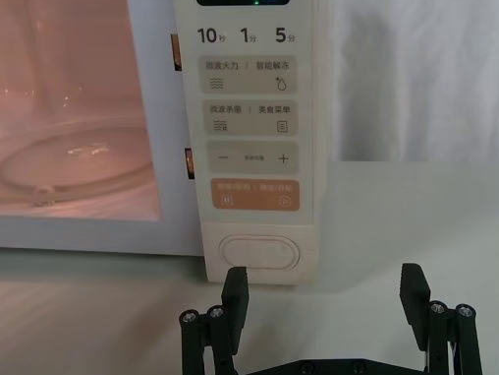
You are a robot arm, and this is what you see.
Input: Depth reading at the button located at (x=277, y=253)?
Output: About 27.5 cm.
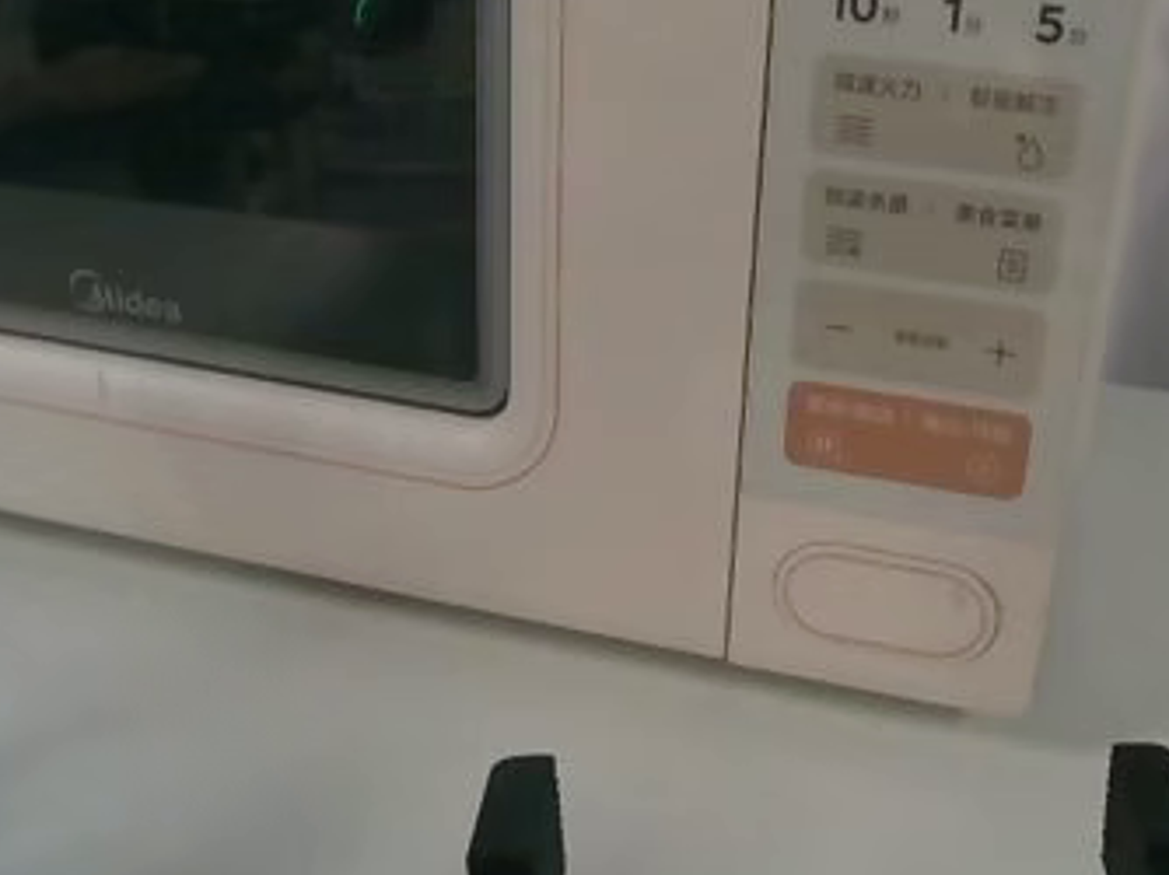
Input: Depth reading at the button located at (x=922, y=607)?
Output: About 35.2 cm.
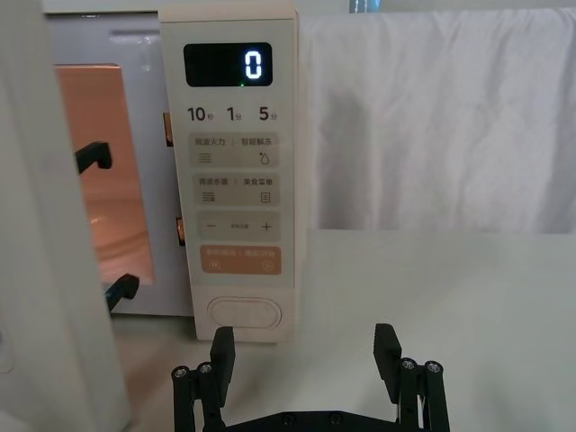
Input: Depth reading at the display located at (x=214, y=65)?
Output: About 21.0 cm.
